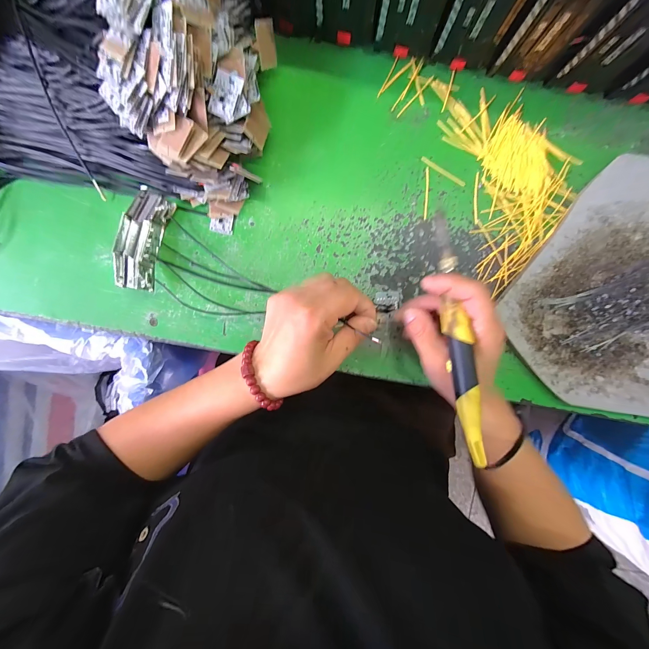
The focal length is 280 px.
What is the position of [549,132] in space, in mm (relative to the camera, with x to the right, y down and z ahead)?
(233, -200, 295)

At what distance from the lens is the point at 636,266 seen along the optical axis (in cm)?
28.8

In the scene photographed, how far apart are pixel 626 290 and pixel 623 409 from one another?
0.123 m

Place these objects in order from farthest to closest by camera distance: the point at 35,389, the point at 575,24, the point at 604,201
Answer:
the point at 35,389 > the point at 604,201 > the point at 575,24

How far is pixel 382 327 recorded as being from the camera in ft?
1.014

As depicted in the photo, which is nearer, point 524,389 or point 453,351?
point 453,351

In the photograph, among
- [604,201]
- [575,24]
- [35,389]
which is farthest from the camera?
[35,389]

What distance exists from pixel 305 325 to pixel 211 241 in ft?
0.559

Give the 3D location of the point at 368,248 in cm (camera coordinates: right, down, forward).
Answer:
(4.7, -8.1, 30.4)

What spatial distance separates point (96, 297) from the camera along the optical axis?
0.313 metres

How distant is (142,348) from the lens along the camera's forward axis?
1.108 feet

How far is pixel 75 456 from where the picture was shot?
23.8 cm

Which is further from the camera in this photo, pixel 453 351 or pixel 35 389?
pixel 35 389

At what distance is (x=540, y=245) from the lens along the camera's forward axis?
29.9 cm

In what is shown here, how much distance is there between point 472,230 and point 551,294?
0.341ft

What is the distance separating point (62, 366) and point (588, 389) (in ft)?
2.244

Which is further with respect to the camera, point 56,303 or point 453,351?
point 56,303

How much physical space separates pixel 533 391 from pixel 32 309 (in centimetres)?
55.9

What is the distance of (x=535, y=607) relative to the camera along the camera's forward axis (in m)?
0.184

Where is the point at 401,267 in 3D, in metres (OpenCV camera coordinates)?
(0.083, -0.061, 0.306)

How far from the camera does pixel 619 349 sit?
0.291m

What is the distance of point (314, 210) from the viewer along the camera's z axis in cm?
30.4

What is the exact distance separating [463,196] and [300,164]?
0.177m
